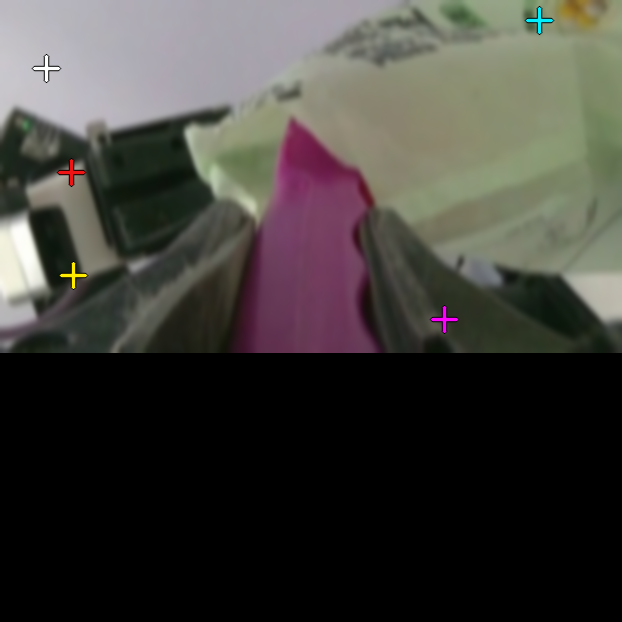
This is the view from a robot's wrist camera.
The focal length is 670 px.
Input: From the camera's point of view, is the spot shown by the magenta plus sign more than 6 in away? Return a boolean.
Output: False
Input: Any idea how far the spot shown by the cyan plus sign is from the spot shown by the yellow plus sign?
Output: Around 10.3 in
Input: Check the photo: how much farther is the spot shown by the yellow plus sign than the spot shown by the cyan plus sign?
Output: Around 4.3 in
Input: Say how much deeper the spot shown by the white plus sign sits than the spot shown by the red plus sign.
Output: Around 17.4 in
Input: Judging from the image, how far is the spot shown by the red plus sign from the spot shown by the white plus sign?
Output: Around 19.6 in
